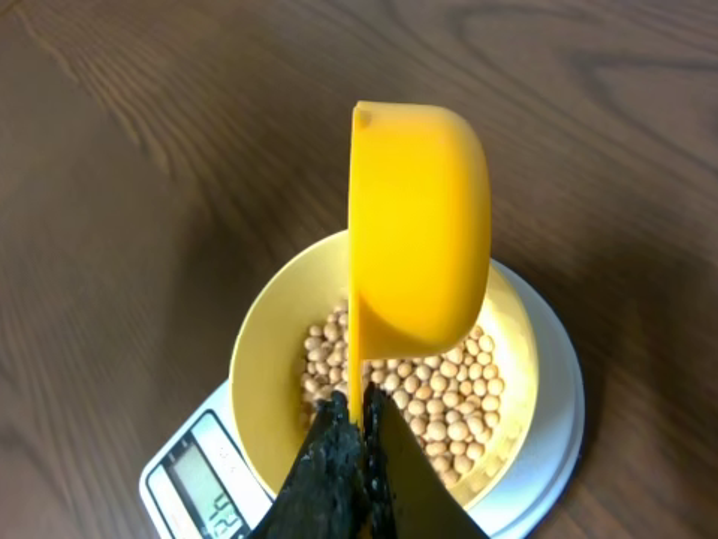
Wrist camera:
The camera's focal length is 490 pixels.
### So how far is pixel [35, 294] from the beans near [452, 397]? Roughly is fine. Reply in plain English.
Pixel [35, 294] and the beans near [452, 397] are 348 mm apart.

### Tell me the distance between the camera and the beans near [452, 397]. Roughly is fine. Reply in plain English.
The camera depth at the beans near [452, 397] is 201 mm.

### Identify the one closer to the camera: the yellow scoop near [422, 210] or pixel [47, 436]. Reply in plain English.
Depth-wise, of the yellow scoop near [422, 210] and pixel [47, 436], the nearer is the yellow scoop near [422, 210].

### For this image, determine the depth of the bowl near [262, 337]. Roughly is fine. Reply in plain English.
From the lens, the bowl near [262, 337] is about 211 mm away.

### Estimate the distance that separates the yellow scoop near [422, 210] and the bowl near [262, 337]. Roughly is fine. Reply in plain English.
The distance from the yellow scoop near [422, 210] to the bowl near [262, 337] is 133 mm.

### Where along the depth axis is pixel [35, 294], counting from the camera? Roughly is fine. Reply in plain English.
The distance from the camera to pixel [35, 294] is 378 mm.

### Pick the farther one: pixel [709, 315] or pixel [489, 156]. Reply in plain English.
Between pixel [709, 315] and pixel [489, 156], the greater distance from the camera belongs to pixel [489, 156].

